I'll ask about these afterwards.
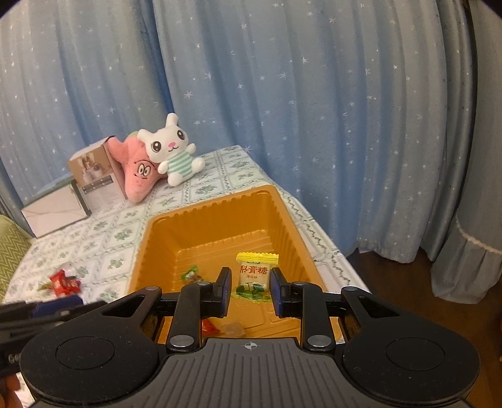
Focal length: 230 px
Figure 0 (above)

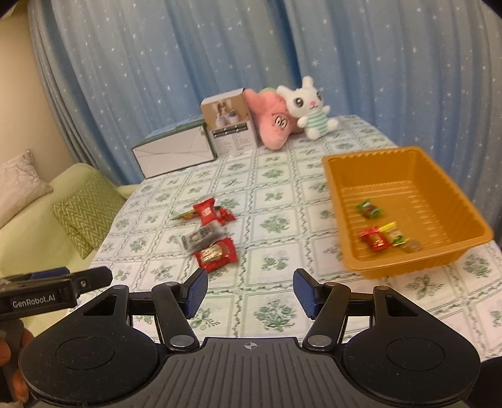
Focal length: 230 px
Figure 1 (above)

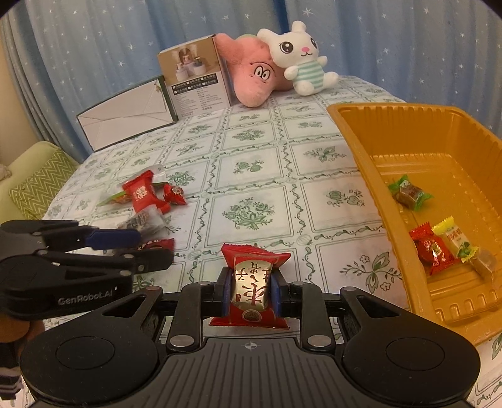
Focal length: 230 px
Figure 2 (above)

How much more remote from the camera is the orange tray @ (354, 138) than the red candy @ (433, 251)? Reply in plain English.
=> Seen from the camera, the orange tray @ (354, 138) lies further off than the red candy @ (433, 251) by about 4.5 cm.
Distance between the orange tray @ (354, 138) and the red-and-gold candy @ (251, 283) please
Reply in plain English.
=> Measured point to point, the orange tray @ (354, 138) and the red-and-gold candy @ (251, 283) are 14.8 cm apart.
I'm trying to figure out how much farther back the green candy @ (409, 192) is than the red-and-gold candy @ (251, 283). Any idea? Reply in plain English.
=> Depth-wise, the green candy @ (409, 192) exceeds the red-and-gold candy @ (251, 283) by 6.2 cm.
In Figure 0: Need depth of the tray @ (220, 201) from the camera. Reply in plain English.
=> From the lens, the tray @ (220, 201) is about 36.7 cm away.
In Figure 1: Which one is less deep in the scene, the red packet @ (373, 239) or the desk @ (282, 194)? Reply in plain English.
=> Between the red packet @ (373, 239) and the desk @ (282, 194), the one closer to the camera is the red packet.
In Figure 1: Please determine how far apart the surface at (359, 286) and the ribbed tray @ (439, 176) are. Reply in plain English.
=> The ribbed tray @ (439, 176) lies at a distance from the surface at (359, 286) of about 23.5 cm.
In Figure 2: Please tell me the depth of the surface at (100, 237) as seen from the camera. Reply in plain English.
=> The camera is separated from the surface at (100, 237) by 17.3 cm.
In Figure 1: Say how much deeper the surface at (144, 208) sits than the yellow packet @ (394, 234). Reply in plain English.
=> The surface at (144, 208) is more remote from the camera than the yellow packet @ (394, 234) by 29.3 cm.
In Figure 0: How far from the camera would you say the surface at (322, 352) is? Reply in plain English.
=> The scene depth at the surface at (322, 352) is 5.4 cm.
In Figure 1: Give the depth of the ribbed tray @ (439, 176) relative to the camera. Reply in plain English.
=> The z-distance from the camera to the ribbed tray @ (439, 176) is 29.0 cm.
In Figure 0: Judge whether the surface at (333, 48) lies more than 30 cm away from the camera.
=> Yes.
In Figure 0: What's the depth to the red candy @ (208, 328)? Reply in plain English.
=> In camera coordinates, the red candy @ (208, 328) has a depth of 24.0 cm.
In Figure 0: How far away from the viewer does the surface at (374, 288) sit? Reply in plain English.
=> The distance from the camera to the surface at (374, 288) comes out to 101.9 cm.
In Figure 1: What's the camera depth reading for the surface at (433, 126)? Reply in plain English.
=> By my estimate, the surface at (433, 126) is 66.8 cm from the camera.
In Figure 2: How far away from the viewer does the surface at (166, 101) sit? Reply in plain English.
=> Seen from the camera, the surface at (166, 101) lies at a depth of 46.7 cm.
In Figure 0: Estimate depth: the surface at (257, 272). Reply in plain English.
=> The depth of the surface at (257, 272) is 13.6 cm.
